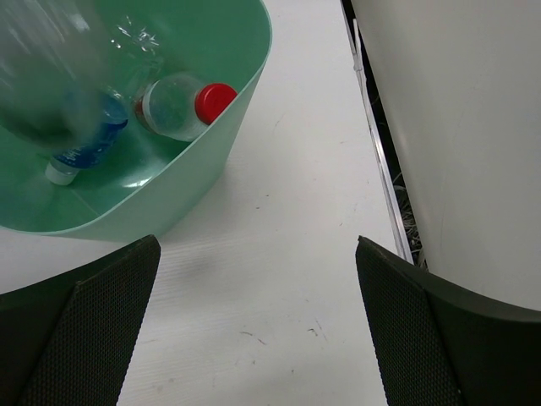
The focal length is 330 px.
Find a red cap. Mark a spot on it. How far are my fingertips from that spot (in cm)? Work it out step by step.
Where the fingertips would meet: at (256, 245), depth ≈ 14.9 cm
Red cap: at (216, 96), depth ≈ 23.9 cm
Ahead = object depth - fingertip depth = 23.9 - 14.9 = 9.0 cm
Right of the fingertips ≈ -3.3 cm
Down from the fingertips ≈ -9.7 cm
Straight-line distance = √(ahead² + right² + down²) = √(9.0² + (-3.3)² + (-9.7)²) = 13.6 cm
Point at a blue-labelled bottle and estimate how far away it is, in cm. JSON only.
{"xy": [64, 165], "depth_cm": 35.4}
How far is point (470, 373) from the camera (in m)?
0.066
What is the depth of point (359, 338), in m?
0.445
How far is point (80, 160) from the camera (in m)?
0.347
